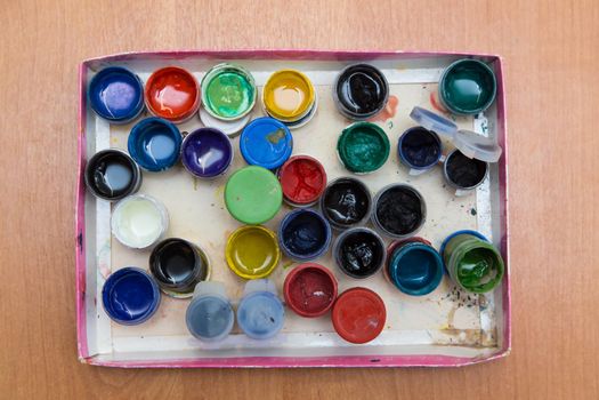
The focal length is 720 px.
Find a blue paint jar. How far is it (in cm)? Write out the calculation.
Location: (260, 310)
Edges: (259, 279), (261, 338)
Apparent size = sqrt((261 - 259)^2 + (338 - 279)^2) = 59 px
True size: about 3.8 cm
Depth = focal length * true size / apparent size = 720 * 3.8 / 59 = 46.4 cm
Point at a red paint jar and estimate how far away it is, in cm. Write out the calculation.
Location: (358, 316)
Edges: (355, 342), (363, 288)
Apparent size = sqrt((363 - 355)^2 + (342 - 288)^2) = 55 px
True size: about 3.5 cm
Depth = focal length * true size / apparent size = 720 * 3.5 / 55 = 45.8 cm
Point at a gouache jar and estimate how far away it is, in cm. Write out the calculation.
Location: (178, 266)
Edges: (153, 249), (204, 280)
Apparent size = sqrt((204 - 153)^2 + (280 - 249)^2) = 60 px
True size: about 3.9 cm
Depth = focal length * true size / apparent size = 720 * 3.9 / 60 = 46.8 cm
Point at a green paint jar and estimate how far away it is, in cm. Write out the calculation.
Location: (472, 262)
Edges: (447, 238), (496, 285)
Apparent size = sqrt((496 - 447)^2 + (285 - 238)^2) = 68 px
True size: about 4.4 cm
Depth = focal length * true size / apparent size = 720 * 4.4 / 68 = 46.6 cm
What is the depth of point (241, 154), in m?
0.479
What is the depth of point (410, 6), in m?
0.488
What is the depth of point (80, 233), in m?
0.463
